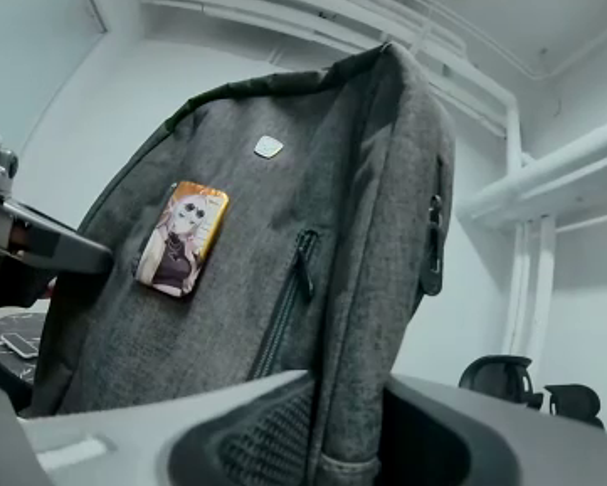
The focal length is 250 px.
* **the spot at x=246, y=106 observed depth:** 0.21 m
* **the spot at x=488, y=41 distance from viewpoint:** 1.18 m
* **closest to lens, the spot at x=459, y=241 or the spot at x=525, y=232:** the spot at x=525, y=232
* **sensor-to-spot at x=506, y=389 distance:** 0.60 m
* **the spot at x=525, y=232 → the spot at x=488, y=41 length:** 1.36 m
